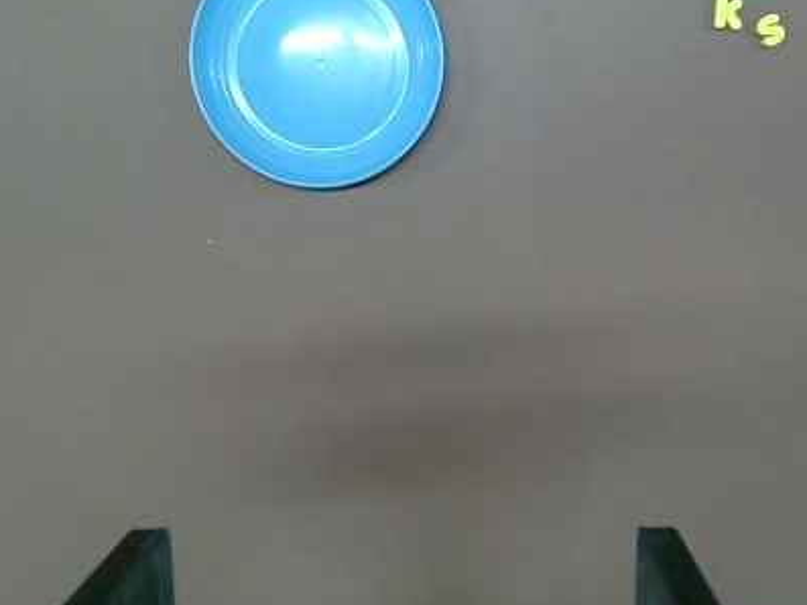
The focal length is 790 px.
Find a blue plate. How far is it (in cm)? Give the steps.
Location: (318, 35)
Opposite edges: (192, 58), (442, 58)
Apparent span = 442 − 192 = 250 px
Actual span ≈ 19.5 cm
Depth = focal length × actual span / apparent span = 790 × 19.5 / 250 = 61.6 cm
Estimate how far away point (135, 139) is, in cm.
64.3
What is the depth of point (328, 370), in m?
0.67
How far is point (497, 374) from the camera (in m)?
0.68
